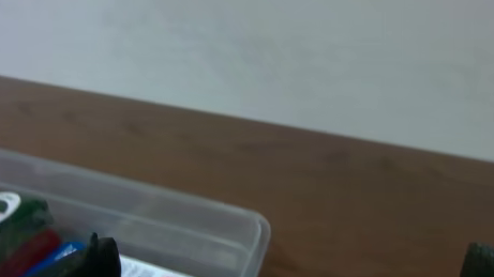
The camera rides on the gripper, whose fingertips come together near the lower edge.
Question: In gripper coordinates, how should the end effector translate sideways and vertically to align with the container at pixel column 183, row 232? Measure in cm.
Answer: Left by 9 cm, down by 12 cm

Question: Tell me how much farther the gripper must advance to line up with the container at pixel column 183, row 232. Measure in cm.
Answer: Approx. 16 cm

